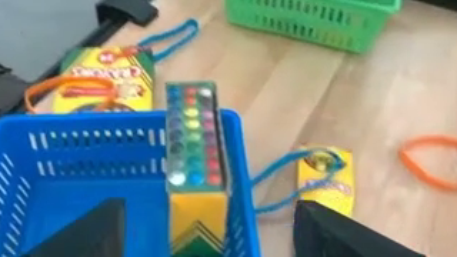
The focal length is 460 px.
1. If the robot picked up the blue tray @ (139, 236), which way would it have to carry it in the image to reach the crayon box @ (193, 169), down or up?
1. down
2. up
2. up
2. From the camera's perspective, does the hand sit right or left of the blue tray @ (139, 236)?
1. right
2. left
1. right
